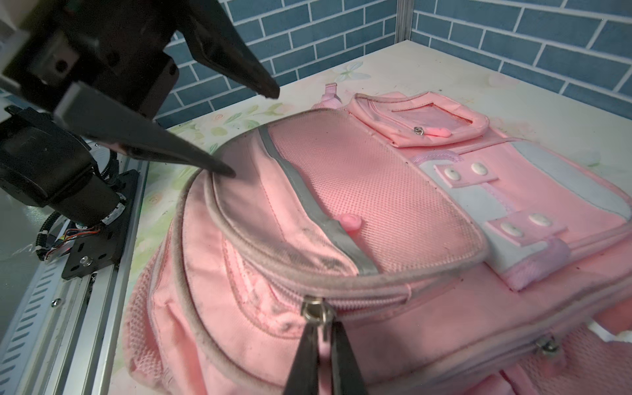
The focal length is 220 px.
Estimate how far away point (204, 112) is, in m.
0.601
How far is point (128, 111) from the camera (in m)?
0.110
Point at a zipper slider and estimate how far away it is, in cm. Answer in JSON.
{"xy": [317, 310], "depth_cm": 8.5}
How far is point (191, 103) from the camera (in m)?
0.576
